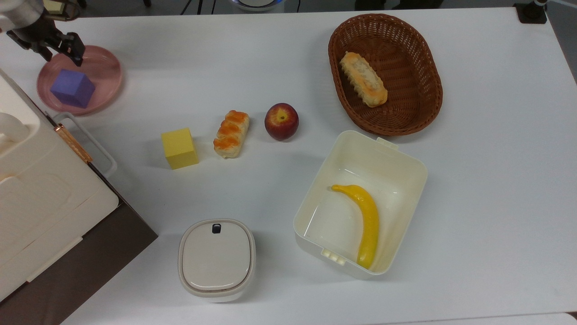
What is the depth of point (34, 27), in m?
0.753
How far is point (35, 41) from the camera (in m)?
0.780
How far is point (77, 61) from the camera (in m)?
0.891
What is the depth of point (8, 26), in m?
0.717
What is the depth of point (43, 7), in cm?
76.0
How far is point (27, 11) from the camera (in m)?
0.711
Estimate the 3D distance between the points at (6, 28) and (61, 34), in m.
0.105
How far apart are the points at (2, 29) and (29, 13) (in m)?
0.057
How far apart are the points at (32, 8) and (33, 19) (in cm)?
2.0
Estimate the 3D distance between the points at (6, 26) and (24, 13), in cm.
4.2
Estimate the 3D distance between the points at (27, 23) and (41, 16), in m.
0.041
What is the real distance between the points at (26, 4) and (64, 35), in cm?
11.4
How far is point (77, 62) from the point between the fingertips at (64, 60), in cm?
4.2
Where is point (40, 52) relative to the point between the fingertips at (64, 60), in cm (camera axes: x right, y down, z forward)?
-3.3, -0.8, -3.7
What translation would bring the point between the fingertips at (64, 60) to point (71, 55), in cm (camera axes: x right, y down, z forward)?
4.4, 0.3, -5.0
